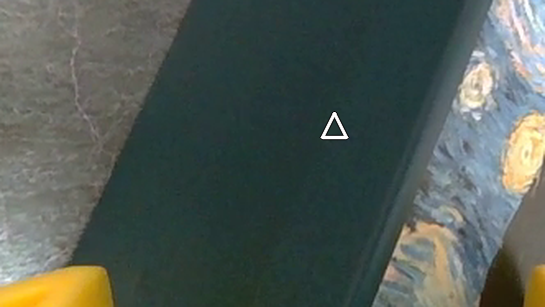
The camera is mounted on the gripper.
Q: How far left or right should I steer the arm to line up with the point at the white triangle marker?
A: right by 2 mm
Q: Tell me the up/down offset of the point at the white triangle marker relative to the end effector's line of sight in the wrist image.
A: up by 26 mm
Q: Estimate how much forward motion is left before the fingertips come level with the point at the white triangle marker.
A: 5 mm
